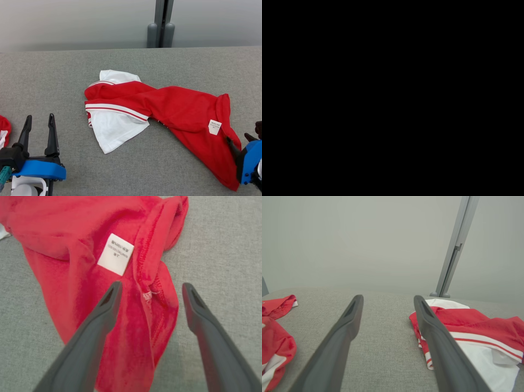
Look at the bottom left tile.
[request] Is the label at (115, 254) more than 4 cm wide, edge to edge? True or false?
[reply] false
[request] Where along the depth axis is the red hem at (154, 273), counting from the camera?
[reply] around 13.5 cm
